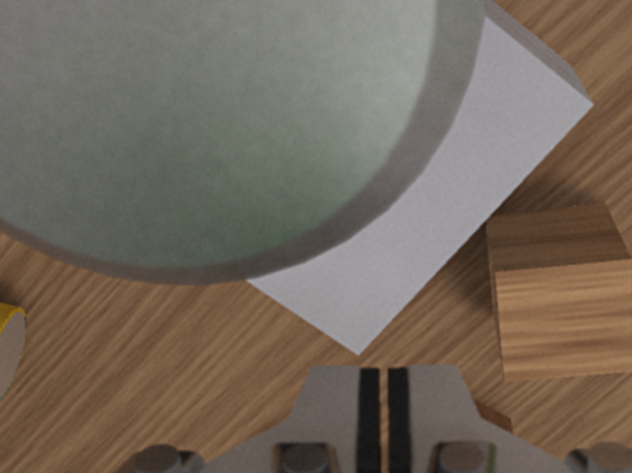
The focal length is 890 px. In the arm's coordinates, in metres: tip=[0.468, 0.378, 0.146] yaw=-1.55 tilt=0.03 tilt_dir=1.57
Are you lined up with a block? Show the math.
Block: pixel (449, 194)
Spot straight below the gripper: (394, 185)
Offset right in the image ≈ 0.012 m
Offset up in the image ≈ -0.002 m
Image right, in the arm's axes = (cos(yaw), sin(yaw)) = (cos(-1.55), sin(-1.55)) = (0.021, -1.000)
Image up, in the arm's axes = (-sin(yaw), cos(yaw)) = (1.000, 0.021)
Move = offset right × image right + offset up × image up = 0.012 × (0.021, -1.000) + (-0.002) × (1.000, 0.021) = (-0.002, -0.012) m
Target = tip + move = (0.468, 0.378) + (-0.002, -0.012) = (0.466, 0.366) m
Length of the move = √((-0.002)² + (-0.012)²) = 0.012 m
Lined up (within 0.02 m)? 0.012 < 0.02, so yes
